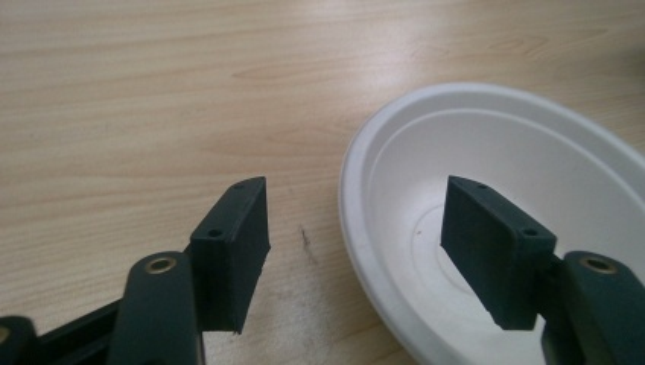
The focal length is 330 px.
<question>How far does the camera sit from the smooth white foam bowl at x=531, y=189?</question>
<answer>15.7 cm</answer>
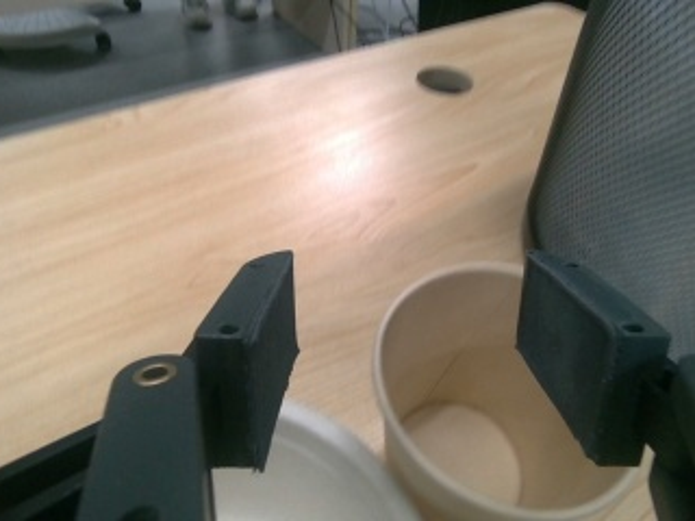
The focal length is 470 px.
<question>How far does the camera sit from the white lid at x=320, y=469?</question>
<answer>15.1 cm</answer>
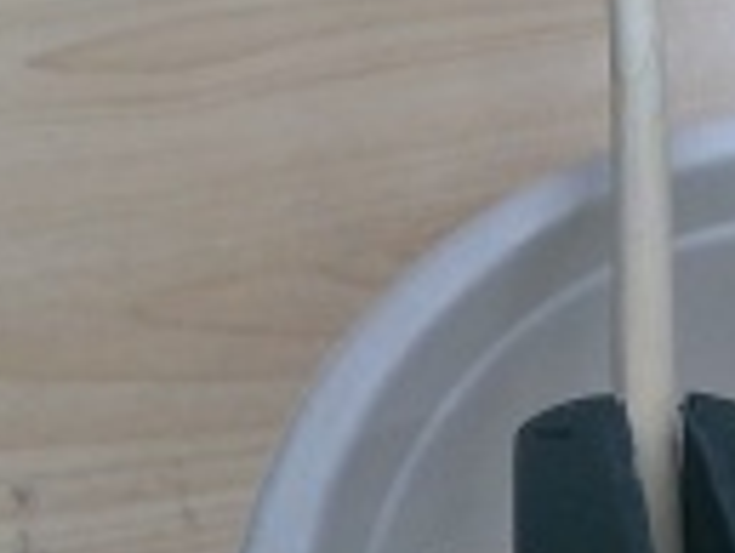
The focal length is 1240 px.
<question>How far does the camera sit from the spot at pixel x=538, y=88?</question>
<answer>21.7 cm</answer>
